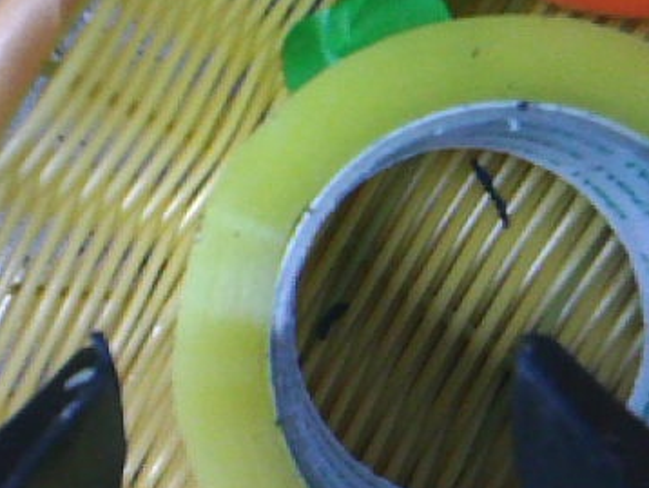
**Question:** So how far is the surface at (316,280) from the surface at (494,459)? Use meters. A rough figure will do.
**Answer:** 0.05 meters.

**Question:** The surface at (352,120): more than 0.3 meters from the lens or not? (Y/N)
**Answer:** N.

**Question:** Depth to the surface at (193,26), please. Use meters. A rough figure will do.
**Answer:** 0.17 meters.

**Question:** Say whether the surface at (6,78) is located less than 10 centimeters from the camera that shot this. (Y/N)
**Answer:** N.

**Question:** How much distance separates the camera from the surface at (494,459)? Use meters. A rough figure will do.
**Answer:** 0.20 meters.

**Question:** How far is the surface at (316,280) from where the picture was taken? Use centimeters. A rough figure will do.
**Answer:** 20 centimeters.

